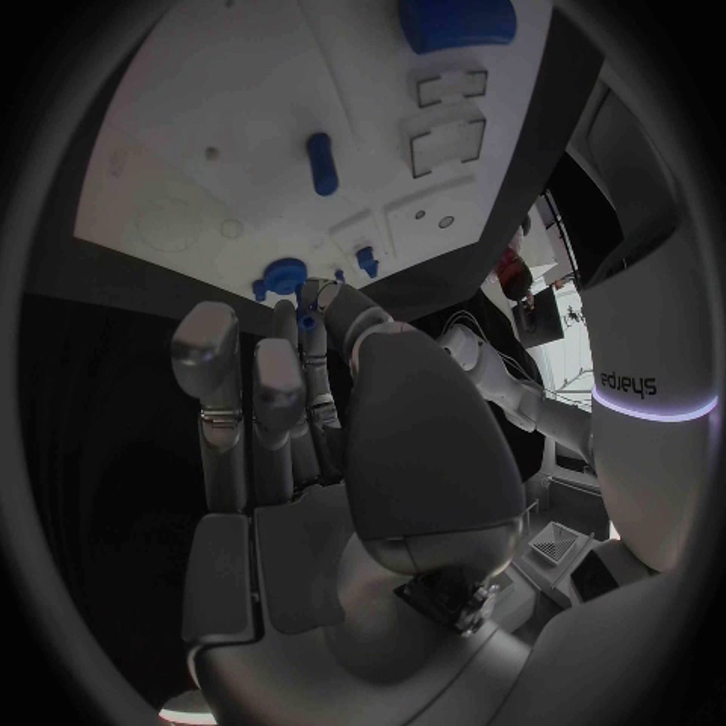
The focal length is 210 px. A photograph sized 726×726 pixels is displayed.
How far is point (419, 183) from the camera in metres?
0.180

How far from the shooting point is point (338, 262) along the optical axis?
28.0 centimetres

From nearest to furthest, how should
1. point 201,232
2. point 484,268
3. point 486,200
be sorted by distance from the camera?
1. point 201,232
2. point 486,200
3. point 484,268

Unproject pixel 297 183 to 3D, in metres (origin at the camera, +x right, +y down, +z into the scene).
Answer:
(-0.049, -0.117, 0.139)

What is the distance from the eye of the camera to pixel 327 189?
0.364 ft

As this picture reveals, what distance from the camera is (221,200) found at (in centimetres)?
12.4

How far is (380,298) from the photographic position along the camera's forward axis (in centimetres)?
45.7

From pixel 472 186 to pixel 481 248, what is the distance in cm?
19.8

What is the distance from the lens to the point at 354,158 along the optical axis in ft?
0.452

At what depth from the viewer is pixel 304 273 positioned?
0.261 m

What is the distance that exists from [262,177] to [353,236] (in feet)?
0.439

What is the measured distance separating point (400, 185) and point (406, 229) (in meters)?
0.067

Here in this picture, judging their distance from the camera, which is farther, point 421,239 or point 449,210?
point 421,239

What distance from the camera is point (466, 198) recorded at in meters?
0.203

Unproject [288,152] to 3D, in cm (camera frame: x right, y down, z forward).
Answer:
(-4.8, -11.7, 10.9)

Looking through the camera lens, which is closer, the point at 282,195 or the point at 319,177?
the point at 319,177

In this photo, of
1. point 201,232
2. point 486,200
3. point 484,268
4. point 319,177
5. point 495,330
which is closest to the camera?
point 319,177

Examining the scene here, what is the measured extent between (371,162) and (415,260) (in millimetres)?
203

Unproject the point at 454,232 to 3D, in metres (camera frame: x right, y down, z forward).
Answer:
(0.150, -0.161, 0.271)

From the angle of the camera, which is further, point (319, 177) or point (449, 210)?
point (449, 210)

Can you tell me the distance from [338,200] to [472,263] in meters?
0.369

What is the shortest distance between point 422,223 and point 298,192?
166 mm

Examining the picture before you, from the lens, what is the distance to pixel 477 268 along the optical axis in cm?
43.4
